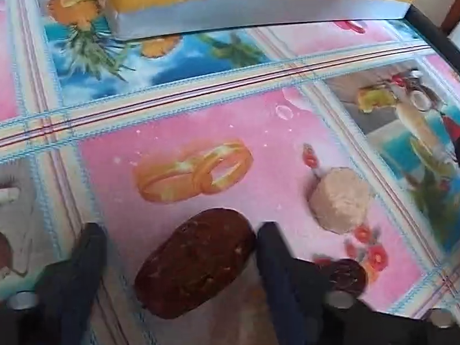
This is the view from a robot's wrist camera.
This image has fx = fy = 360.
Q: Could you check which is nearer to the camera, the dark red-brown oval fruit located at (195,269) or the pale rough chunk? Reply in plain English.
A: The dark red-brown oval fruit, by the look of it.
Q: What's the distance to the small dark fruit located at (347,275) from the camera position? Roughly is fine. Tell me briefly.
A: About 12 cm from the camera.
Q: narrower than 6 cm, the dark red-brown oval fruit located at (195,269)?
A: yes
